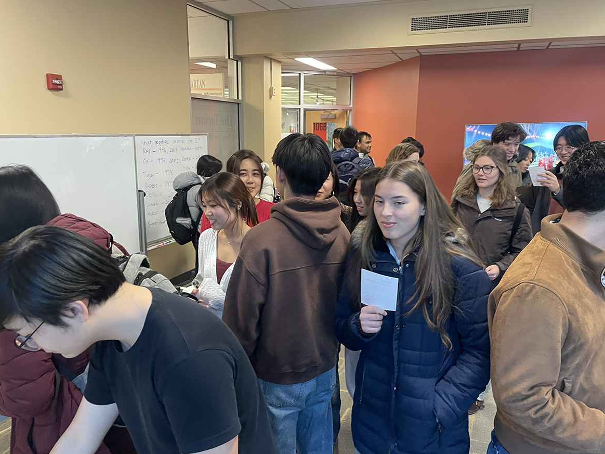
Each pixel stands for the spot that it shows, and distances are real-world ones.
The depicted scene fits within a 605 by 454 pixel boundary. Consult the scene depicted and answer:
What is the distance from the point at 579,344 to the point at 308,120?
24.5 ft

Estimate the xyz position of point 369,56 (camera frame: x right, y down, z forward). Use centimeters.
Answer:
(102, -258, 622)

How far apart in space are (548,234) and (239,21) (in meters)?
5.62

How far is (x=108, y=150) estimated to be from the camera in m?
3.39

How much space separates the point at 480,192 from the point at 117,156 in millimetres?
2854

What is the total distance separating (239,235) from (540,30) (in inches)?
176

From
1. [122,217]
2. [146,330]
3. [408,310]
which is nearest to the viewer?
[146,330]

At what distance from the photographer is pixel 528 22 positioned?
4.57 metres

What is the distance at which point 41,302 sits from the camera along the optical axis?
692mm

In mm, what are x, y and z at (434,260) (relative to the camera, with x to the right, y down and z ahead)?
(394, 99, 1225)

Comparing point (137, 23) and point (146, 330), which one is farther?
point (137, 23)

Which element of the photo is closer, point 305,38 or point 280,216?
point 280,216

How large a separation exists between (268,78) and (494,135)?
12.8ft

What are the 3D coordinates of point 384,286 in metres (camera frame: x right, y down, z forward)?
(0.24, 0.17, 1.20)

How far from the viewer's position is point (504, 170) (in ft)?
7.64

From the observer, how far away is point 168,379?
75 cm

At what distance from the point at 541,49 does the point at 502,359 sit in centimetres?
578

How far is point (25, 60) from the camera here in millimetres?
3022

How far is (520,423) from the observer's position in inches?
40.2

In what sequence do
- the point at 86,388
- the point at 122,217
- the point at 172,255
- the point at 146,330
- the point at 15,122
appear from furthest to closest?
1. the point at 172,255
2. the point at 122,217
3. the point at 15,122
4. the point at 86,388
5. the point at 146,330

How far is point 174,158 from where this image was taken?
422 cm

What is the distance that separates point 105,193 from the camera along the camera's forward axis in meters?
3.36

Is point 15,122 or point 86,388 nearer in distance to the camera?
point 86,388
